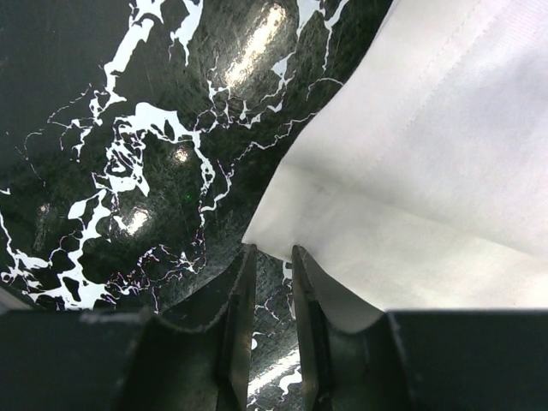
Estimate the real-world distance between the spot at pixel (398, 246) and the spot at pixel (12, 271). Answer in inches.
Approximately 8.4 in.
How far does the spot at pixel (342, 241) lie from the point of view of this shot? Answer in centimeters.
Approximately 14.0 cm.
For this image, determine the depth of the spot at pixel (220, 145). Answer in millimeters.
Approximately 136 mm.
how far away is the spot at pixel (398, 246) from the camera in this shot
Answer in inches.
Approximately 5.3 in.
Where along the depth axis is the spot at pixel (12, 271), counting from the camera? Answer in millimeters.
Approximately 194 mm.
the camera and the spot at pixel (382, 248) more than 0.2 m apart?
Nope.
